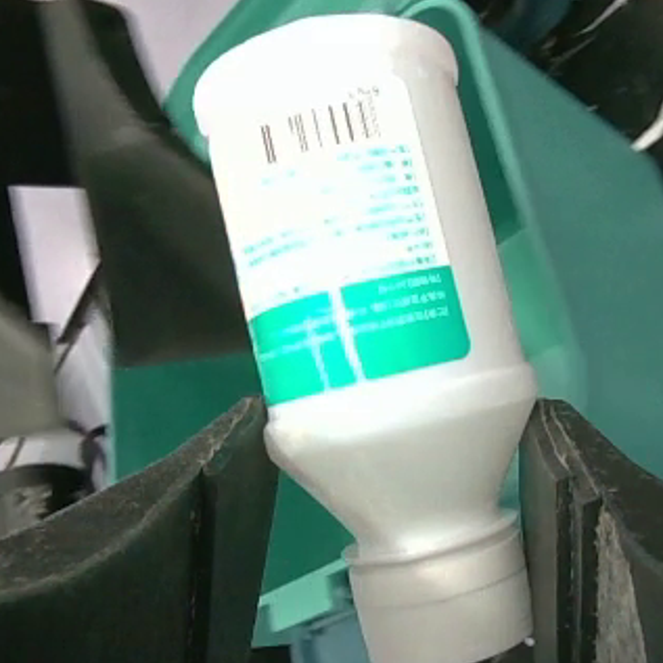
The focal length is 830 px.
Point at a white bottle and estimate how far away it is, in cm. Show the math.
Location: (400, 390)
Edges: (259, 369), (510, 315)
Size in the image = √((510 - 259)² + (369 - 315)²) = 257 px
Real size ≈ 4.0 cm
Distance = focal length · real size / size in the image = 830 · 4.0 / 257 = 12.9 cm
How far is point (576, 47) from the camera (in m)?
0.37
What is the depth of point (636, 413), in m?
0.21
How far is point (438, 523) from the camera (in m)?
0.12
